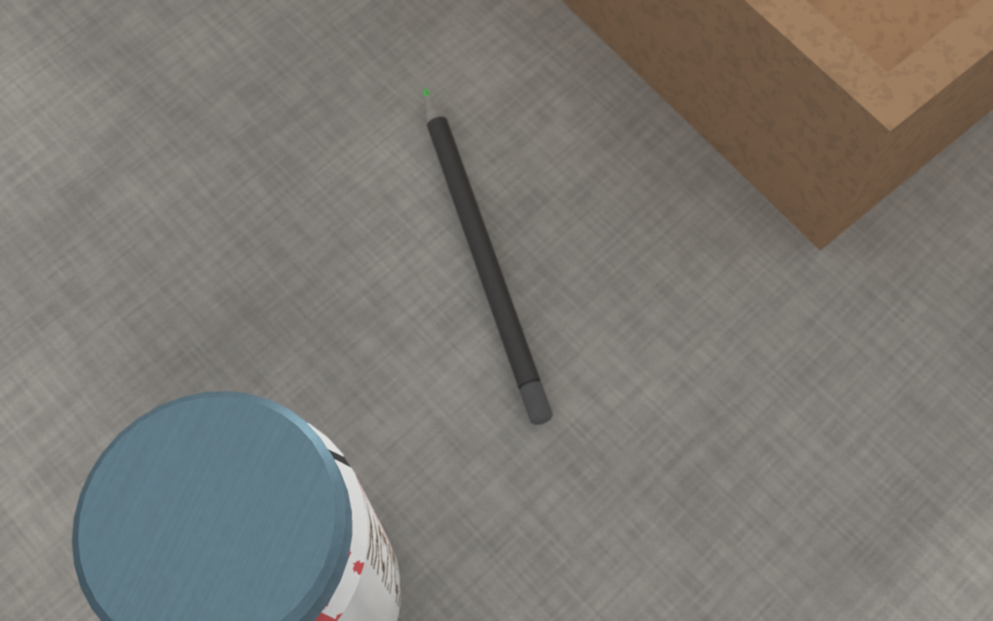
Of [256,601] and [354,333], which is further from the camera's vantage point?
[354,333]

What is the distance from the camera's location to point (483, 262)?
14.46 inches

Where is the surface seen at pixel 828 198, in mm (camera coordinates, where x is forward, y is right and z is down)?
(352, 103, -35)

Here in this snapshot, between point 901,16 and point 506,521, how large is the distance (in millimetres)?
229

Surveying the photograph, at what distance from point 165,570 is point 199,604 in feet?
0.033

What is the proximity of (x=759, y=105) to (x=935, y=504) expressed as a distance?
0.132 metres

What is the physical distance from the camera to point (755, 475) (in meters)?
0.347

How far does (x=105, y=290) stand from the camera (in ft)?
1.224

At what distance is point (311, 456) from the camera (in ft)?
0.784

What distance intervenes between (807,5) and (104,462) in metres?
0.223

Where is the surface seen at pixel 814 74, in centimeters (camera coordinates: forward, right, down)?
(31.8, 8.9, -6.6)

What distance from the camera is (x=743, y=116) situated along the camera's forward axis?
0.362m

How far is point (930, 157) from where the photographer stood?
1.260ft

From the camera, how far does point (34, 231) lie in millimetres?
382

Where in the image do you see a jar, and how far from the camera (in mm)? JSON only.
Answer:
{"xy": [230, 521], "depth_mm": 234}

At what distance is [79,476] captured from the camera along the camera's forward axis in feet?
1.147

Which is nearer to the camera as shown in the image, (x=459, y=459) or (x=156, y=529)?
(x=156, y=529)

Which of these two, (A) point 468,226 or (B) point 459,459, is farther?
(A) point 468,226
